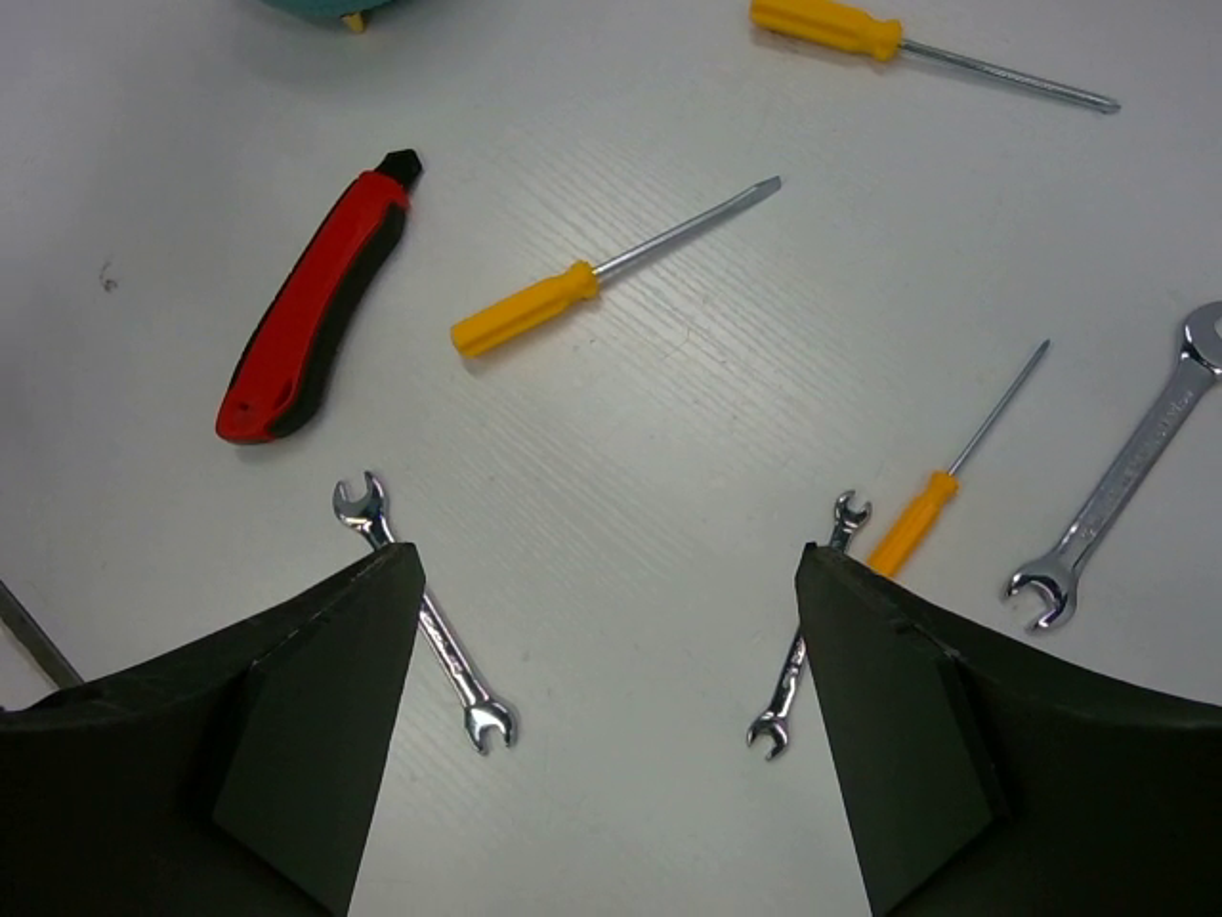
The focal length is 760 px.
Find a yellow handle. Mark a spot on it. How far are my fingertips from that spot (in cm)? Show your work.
Where the fingertips would meet: pixel (604, 561), depth ≈ 14.9 cm
Yellow handle: pixel (506, 319), depth ≈ 32.2 cm
Forward = object depth − fingertip depth = 32.2 − 14.9 = 17.3 cm
Right of the fingertips ≈ -4.2 cm
Down from the fingertips ≈ -7.9 cm
Distance = √(forward² + right² + down²) = √(17.3² + (-4.2)² + (-7.9)²) = 19.5 cm
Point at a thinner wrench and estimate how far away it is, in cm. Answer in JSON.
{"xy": [770, 725], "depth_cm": 28.7}
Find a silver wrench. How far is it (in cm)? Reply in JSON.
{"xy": [363, 514], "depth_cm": 33.1}
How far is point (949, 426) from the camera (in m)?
0.299
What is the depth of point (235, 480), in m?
0.347
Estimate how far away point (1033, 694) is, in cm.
7.2
